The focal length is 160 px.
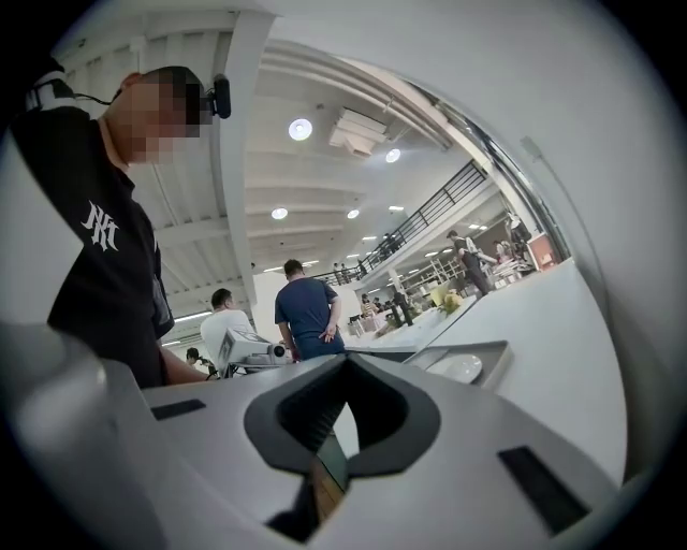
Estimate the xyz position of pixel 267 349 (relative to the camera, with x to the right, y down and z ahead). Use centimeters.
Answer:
(-11.3, 10.9, 20.7)

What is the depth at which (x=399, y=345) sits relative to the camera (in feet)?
2.54

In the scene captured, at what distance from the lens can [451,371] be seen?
36.9 cm

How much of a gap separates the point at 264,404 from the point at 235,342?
0.17m

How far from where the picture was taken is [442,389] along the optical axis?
2.12 inches

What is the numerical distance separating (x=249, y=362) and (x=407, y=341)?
0.82 m

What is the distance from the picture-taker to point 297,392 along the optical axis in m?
0.06

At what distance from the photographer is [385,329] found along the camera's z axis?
1.26m

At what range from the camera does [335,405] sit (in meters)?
0.08

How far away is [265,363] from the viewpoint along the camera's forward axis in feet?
0.62

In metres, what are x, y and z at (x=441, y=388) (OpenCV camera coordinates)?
(0.041, 0.049, 0.054)

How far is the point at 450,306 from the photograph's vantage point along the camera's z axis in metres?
0.98

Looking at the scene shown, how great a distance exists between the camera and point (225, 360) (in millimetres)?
173

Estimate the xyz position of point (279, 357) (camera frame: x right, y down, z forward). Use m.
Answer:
(-0.095, 0.120, 0.208)
